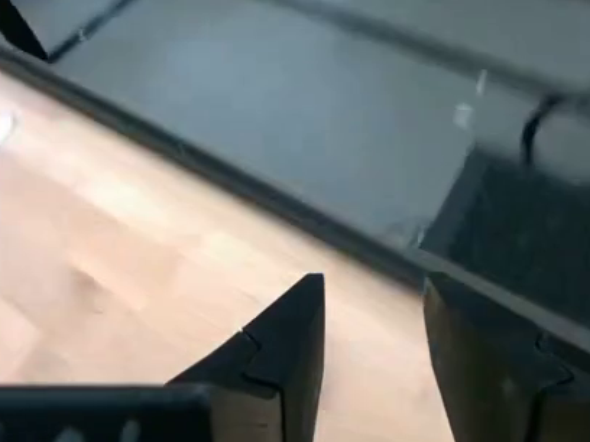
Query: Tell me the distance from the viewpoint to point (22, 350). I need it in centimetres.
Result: Approximately 34.4 cm.
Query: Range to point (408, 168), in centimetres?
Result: Approximately 138.8 cm.
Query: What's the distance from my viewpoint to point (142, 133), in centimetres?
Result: Approximately 40.9 cm.
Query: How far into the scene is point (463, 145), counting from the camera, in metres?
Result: Approximately 1.400 m.
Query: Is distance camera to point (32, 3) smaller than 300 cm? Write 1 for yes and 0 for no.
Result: 1
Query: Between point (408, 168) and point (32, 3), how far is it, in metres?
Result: Approximately 1.756 m.
